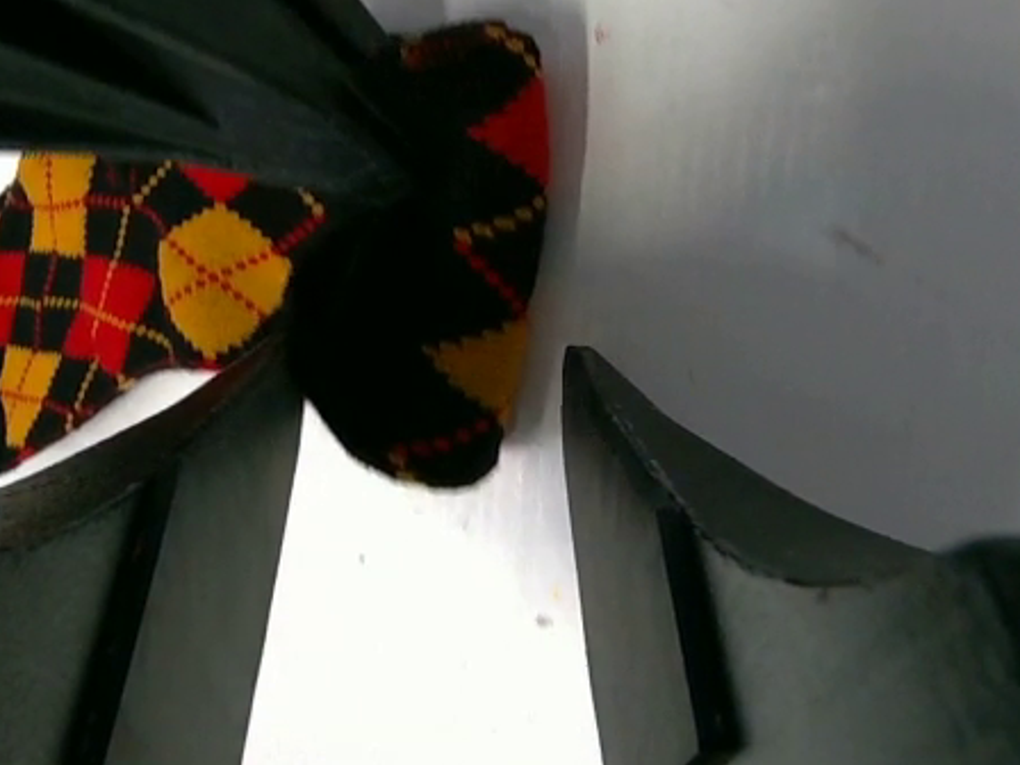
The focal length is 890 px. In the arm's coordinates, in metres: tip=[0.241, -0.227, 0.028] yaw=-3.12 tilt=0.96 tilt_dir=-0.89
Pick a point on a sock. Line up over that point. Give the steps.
Sock: pixel (103, 274)
Spot straight below the gripper: (434, 361)
Error right in the image ≈ -0.132 m
Error up in the image ≈ -0.005 m, after correcting for the viewing angle (in raw pixels, the point is above the landing spot)
Image right, in the arm's axes = (cos(yaw), sin(yaw)) = (cos(-3.12), sin(-3.12)) = (-1.000, -0.022)
Image up, in the arm's axes = (-sin(yaw), cos(yaw)) = (0.022, -1.000)
Move = error right · image right + error up · image up = -0.132 · (-1.000, -0.022) + (-0.005) · (0.022, -1.000) = (0.132, 0.008) m
Goal = tip + move = (0.241, -0.227) + (0.132, 0.008) = (0.373, -0.219) m
Length of the move = √(0.132² + 0.008²) = 0.132 m
Lined up before moving (within 0.02 m)? 0.132 ≥ 0.02, so no
